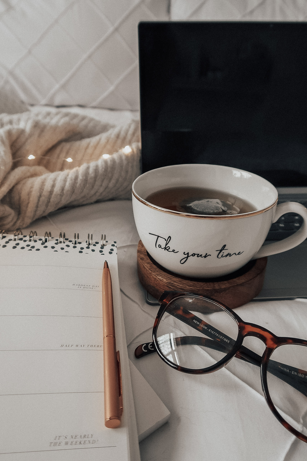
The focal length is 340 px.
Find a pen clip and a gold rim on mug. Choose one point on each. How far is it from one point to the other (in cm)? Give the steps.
Pen clip: pixel (119, 384), depth ~ 18.6 cm
Gold rim on mug: pixel (204, 216), depth ~ 22.6 cm
Gap across the image ~ 10.7 cm
Depth gap = 22.6 - 18.6 = 4.0 cm
Total distance = sqrt(gap across the image**2 + depth gap**2) = sqrt(10.7**2 + 4.0**2) = 11.4 cm
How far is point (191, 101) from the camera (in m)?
0.336
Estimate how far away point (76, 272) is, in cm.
26.4
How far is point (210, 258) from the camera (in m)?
0.244
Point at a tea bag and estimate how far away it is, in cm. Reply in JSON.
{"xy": [208, 207], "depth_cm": 27.0}
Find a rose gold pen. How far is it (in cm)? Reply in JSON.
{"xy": [110, 356], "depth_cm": 19.5}
